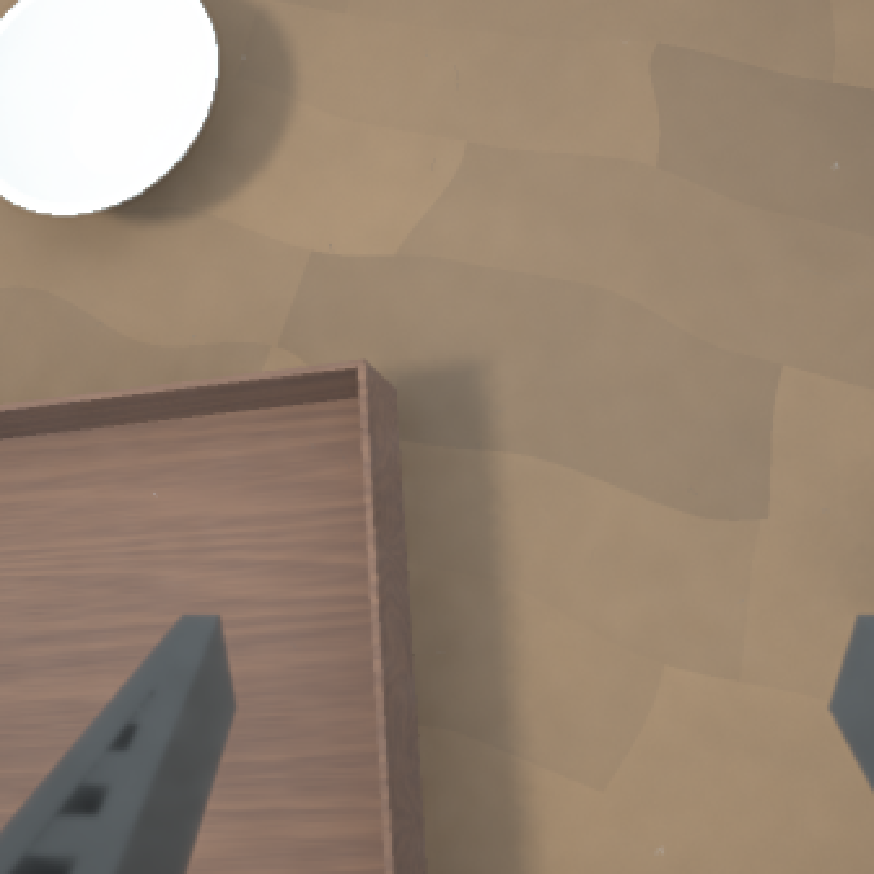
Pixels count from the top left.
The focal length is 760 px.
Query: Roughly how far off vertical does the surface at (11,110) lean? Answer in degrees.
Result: 45°
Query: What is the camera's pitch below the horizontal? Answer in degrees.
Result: 76°
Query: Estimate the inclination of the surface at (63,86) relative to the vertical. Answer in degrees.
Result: 51°
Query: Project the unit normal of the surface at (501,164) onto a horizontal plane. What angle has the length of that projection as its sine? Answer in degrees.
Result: 0°
